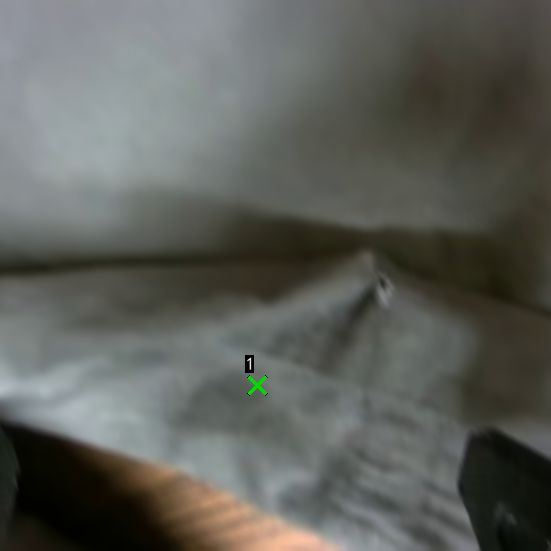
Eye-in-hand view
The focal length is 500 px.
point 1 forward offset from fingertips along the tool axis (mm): 47
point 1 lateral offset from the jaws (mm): right 6
